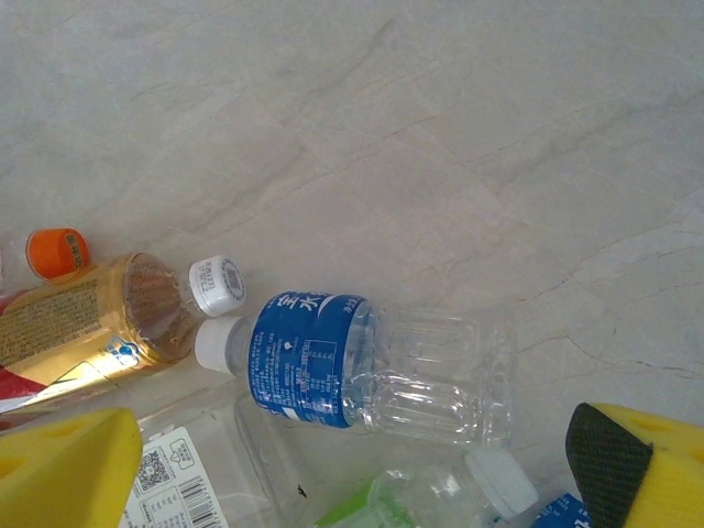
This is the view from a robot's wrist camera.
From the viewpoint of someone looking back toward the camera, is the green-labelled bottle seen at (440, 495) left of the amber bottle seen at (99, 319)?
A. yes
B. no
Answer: A.
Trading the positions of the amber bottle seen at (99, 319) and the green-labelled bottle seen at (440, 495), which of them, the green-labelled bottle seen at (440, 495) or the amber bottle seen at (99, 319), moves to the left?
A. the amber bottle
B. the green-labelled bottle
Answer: B.
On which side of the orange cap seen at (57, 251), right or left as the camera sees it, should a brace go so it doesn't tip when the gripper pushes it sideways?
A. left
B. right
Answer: A.
